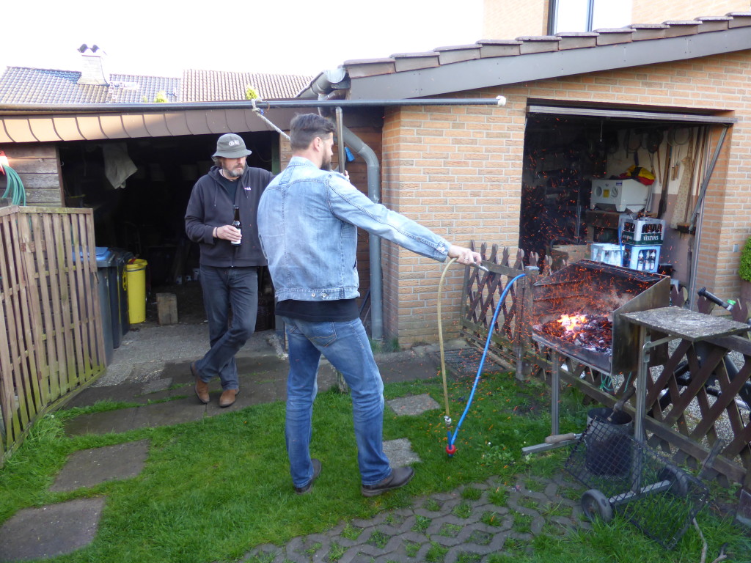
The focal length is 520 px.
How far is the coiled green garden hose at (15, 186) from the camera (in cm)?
495.7
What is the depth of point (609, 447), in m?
2.840
